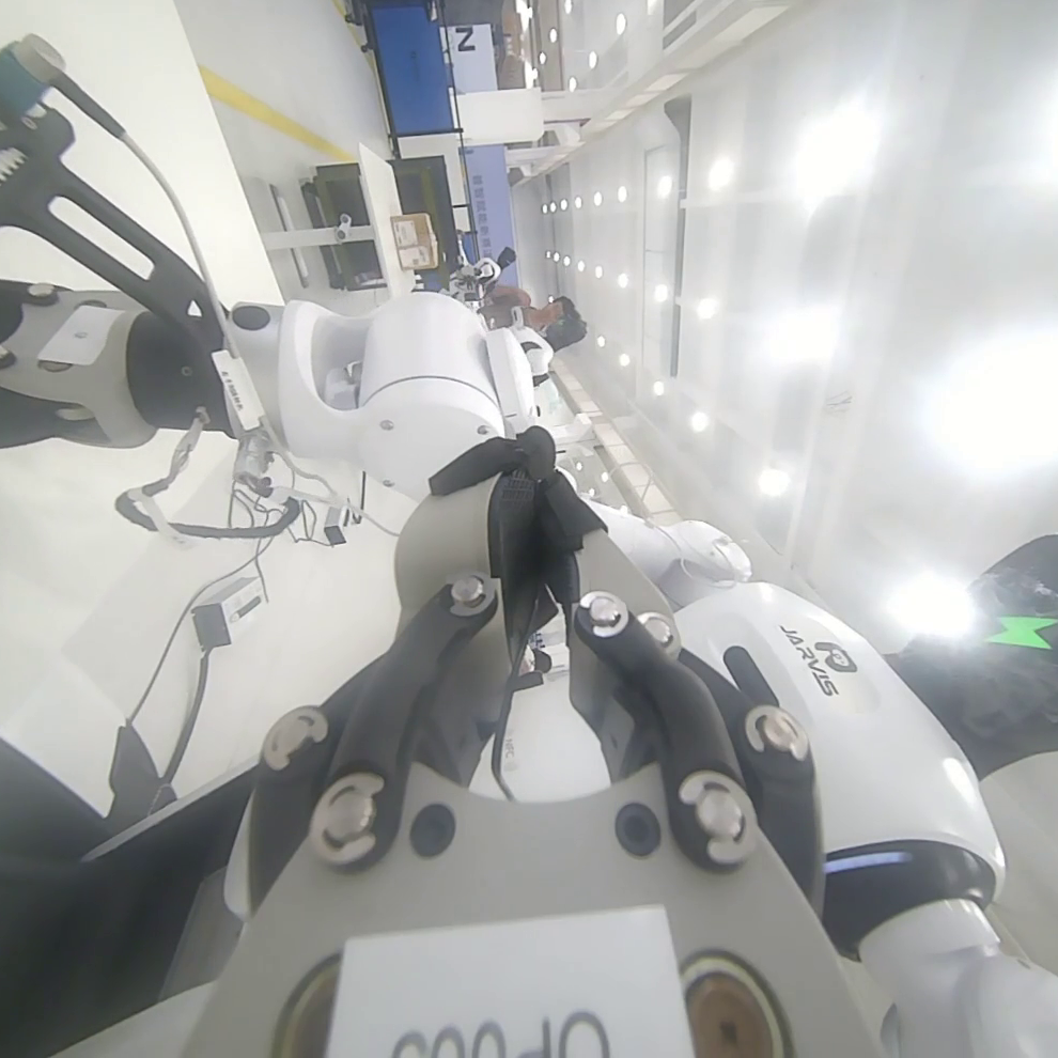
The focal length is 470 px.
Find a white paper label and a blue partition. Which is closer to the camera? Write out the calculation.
White paper label: pixel (503, 970), depth ≈ 4.9 cm
Blue partition: pixel (418, 46), depth ≈ 495.4 cm
Compare the depths: 4.9 < 495.4
Closer to the camera: white paper label
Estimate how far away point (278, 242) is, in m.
2.030
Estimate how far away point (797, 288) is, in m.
4.765
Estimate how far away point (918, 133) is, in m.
3.668
